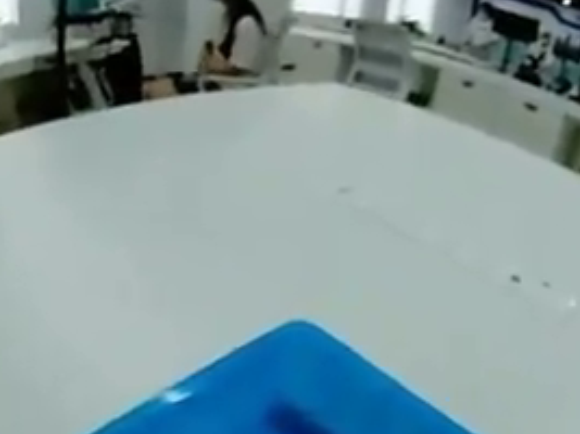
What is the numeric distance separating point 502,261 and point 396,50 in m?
2.643

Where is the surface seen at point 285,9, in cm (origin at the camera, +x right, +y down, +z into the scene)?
(-3.1, -215.9, 440.7)

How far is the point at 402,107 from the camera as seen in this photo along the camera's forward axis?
3.172 feet

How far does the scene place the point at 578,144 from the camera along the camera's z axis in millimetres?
2568

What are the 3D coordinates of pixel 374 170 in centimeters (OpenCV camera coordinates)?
(10.4, -6.0, 56.4)

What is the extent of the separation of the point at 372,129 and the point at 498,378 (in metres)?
0.550

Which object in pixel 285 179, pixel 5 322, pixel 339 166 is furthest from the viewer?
pixel 339 166

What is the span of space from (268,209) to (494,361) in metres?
0.241

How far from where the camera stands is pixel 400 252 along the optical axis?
0.384 metres

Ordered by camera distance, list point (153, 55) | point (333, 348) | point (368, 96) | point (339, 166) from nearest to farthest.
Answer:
point (333, 348)
point (339, 166)
point (368, 96)
point (153, 55)

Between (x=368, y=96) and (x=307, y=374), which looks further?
(x=368, y=96)

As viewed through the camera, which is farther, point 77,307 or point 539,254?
point 539,254

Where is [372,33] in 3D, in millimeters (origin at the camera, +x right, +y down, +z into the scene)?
(533, -1224, 2826)

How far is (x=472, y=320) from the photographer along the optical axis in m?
0.309

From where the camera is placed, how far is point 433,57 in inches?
106.80

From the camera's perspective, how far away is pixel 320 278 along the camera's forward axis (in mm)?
334

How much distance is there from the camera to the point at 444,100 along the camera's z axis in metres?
2.558

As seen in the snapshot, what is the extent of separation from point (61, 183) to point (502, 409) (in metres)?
0.454

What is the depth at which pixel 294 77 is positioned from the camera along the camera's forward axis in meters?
3.308

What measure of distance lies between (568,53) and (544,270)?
555.2cm

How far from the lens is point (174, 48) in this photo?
4.620m

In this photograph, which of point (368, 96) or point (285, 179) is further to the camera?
point (368, 96)

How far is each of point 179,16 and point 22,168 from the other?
460.1cm
